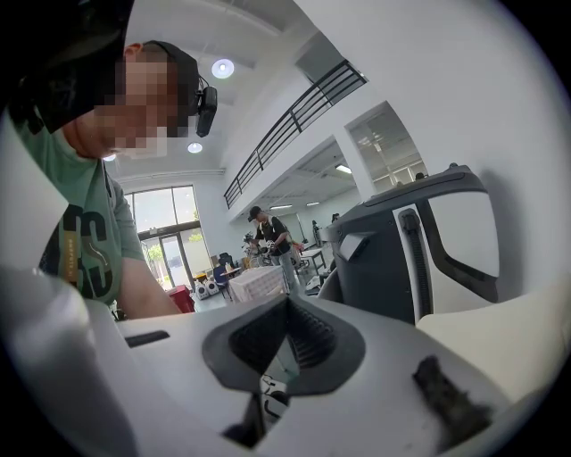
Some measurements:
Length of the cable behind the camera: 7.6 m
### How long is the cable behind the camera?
The cable behind the camera is 7.6 m long.

### In this picture, how far from the camera is pixel column 176, row 225? (Unit: meters) Return JSON.
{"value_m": 4.15}

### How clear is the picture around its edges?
The edges are blurry and distorted, and the corners fade to black.

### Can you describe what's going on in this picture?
A fisheye view shows a bright, white-walled room with a high ceiling and an upper level behind a black railing. A person in a green shirt and a dark cap leans in on the left, and someone in dark clothing stands further back near a table with a patterned cloth. A black gripper part and a pale surface fill the foreground, with a large dark grey and white object on the right.

### If I drew a straight line from pixel column 227, row 206 to the person at column 268, row 236, how long would it be? (Unit: meters) Return JSON.
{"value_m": 4.16}

### What's the camera's distance to pixel column 207, row 225? (Unit: meters) Return JSON.
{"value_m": 4.71}

### How much deeper does pixel column 394, row 176 sit in the image than the person at column 268, row 236? (Unit: meters) Return JSON.
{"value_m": 2.17}

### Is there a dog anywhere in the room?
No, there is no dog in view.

